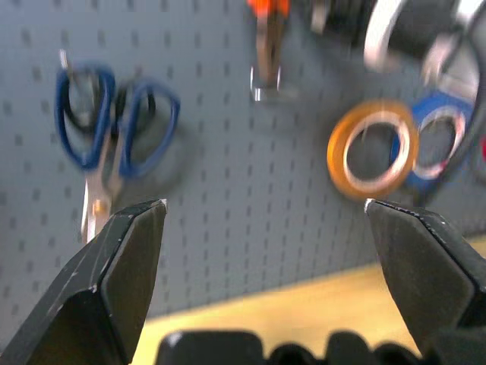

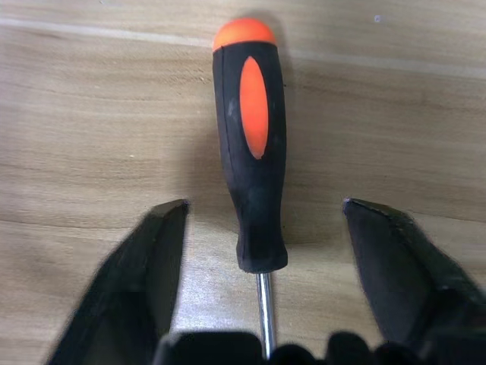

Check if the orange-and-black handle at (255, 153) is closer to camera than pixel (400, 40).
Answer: yes
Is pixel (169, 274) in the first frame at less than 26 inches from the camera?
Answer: yes
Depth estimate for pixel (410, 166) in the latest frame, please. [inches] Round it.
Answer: 5 inches
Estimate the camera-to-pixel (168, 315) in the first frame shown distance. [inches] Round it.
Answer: 14 inches
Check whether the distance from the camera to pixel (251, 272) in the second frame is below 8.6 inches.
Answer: yes
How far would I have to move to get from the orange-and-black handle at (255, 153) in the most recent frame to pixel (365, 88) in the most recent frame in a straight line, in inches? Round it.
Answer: 2 inches
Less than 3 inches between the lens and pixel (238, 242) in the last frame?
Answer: no
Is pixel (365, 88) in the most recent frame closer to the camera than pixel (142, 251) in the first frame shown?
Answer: no
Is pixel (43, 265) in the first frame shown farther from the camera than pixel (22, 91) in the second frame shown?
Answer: yes
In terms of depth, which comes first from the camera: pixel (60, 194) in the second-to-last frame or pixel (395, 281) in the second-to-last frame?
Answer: pixel (395, 281) in the second-to-last frame
